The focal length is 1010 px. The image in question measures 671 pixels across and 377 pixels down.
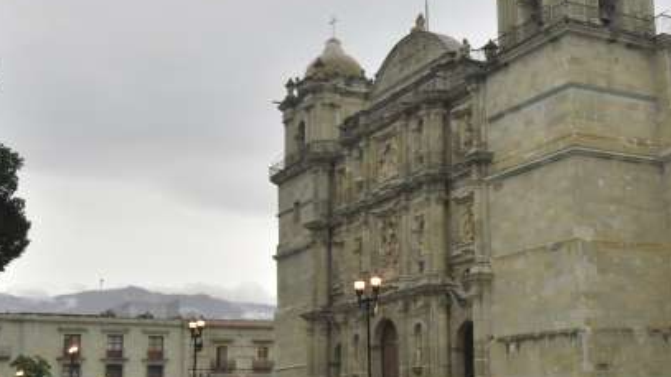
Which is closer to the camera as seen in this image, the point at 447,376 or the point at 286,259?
the point at 447,376

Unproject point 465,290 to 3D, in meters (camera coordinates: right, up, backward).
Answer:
(4.87, -3.82, -37.30)

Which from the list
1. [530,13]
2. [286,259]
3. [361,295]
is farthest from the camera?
[286,259]

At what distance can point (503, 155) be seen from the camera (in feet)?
118

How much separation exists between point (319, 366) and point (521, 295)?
15814mm

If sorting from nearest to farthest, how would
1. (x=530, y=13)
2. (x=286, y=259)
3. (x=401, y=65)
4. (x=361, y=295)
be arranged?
(x=361, y=295), (x=530, y=13), (x=401, y=65), (x=286, y=259)

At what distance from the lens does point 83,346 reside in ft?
241

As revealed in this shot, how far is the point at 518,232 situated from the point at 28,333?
48.0 meters

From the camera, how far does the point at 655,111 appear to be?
114ft

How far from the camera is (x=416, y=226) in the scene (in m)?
40.5

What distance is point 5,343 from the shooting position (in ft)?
237

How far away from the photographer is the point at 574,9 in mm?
33984

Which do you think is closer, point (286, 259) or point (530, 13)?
point (530, 13)

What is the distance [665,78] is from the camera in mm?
34692

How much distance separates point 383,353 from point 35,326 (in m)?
37.8

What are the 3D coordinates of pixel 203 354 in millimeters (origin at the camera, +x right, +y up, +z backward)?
(-9690, -12321, -75476)

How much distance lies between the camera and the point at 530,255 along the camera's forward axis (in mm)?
33930

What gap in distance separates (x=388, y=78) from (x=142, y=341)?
1480 inches

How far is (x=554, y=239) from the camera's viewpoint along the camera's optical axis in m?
32.8

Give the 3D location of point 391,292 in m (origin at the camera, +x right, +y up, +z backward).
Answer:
(2.34, -4.32, -41.75)

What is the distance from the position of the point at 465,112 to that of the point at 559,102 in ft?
20.7

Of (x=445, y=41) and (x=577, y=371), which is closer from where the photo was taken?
(x=577, y=371)

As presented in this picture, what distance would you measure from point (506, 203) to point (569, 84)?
492cm
